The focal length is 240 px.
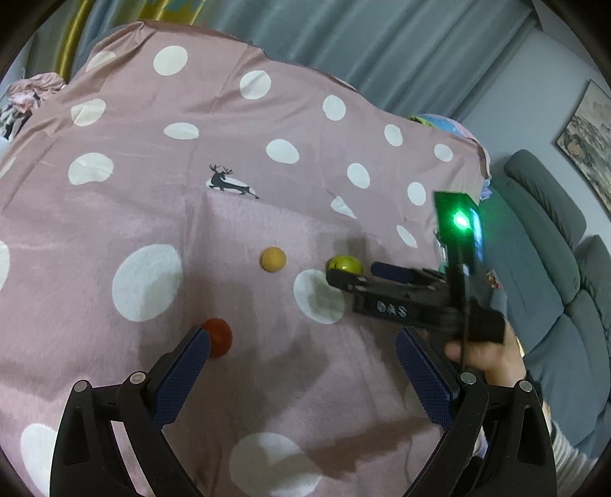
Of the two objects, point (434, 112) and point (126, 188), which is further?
point (434, 112)

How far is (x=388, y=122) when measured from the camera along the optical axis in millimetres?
555

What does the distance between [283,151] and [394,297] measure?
383mm

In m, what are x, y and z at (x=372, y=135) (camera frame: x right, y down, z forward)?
(0.183, -0.333, 0.541)

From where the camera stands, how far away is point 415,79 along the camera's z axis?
842mm

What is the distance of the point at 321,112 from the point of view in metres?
0.467

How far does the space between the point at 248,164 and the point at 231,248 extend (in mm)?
196

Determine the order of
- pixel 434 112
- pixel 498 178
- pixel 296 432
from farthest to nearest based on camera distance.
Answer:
1. pixel 434 112
2. pixel 498 178
3. pixel 296 432

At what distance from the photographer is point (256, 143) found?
1.363 feet

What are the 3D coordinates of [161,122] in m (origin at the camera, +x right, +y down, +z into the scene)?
(-0.259, -0.253, 0.316)

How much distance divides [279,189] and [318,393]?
0.291 meters

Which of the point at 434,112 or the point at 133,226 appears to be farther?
the point at 434,112

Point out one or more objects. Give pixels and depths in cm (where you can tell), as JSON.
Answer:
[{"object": "red tomato", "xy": [217, 337], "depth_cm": 15.8}, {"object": "tan round fruit", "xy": [273, 259], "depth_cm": 24.2}, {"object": "green fruit", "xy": [343, 263]}, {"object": "grey sofa", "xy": [553, 267]}]

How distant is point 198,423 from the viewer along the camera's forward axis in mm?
124

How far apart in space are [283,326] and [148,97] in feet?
1.524

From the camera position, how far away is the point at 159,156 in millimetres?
268

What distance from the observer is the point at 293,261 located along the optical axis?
0.279 m

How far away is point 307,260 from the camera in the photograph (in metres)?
0.291
